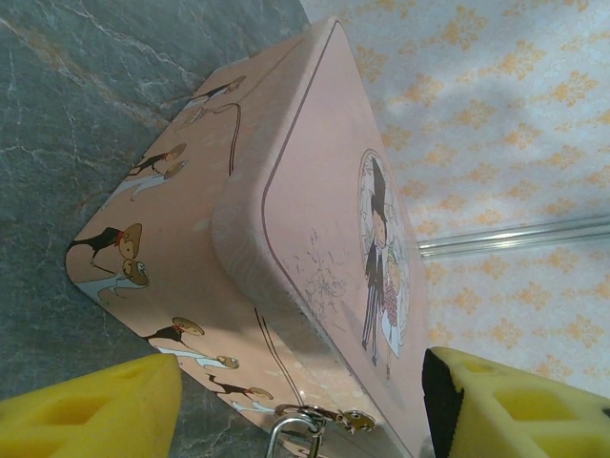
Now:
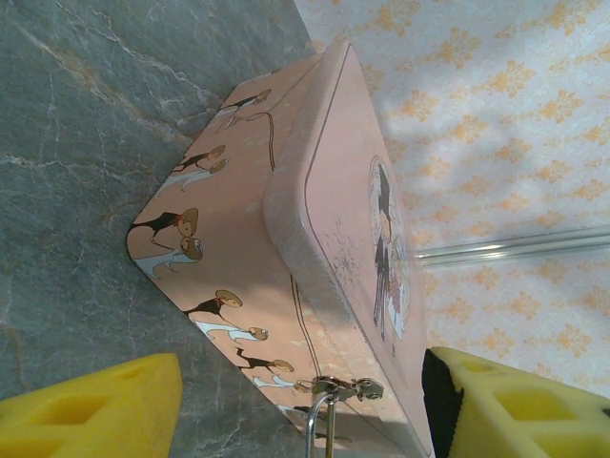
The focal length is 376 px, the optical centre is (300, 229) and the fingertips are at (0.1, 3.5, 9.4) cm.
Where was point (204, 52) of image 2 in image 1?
[190, 32]
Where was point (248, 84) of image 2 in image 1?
[223, 70]
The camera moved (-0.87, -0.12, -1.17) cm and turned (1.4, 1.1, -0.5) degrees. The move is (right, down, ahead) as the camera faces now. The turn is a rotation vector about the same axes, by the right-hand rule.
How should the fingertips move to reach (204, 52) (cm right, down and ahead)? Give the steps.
In image 1: (190, 32)
Lens distortion: small
Without the rotation = (190, 32) rotated by (-1.4, -1.1, 0.5) degrees = (185, 42)
Disparity in x = 185 − 204 = -19 px
Pixels from centre = 185 − 300 = -115 px
Depth = (focal length × move right − pixels from centre × move ahead) ÷ disparity = (376 × (-0.87) − (-115) × (-1.17)) ÷ (-19) = (-327.12 − 134.55) ÷ (-19) = -461.67 ÷ (-19) = 24.3 cm
Right of the camera ≈ -6.3 cm
Down from the camera ≈ -11.6 cm
From the fingertips = (right, down, depth) − fingertips = (-6.3, -11.6, 24.3) − (0.1, 3.5, 9.4) = (-6.4, -15.1, 14.9) cm
Between the fingers? no
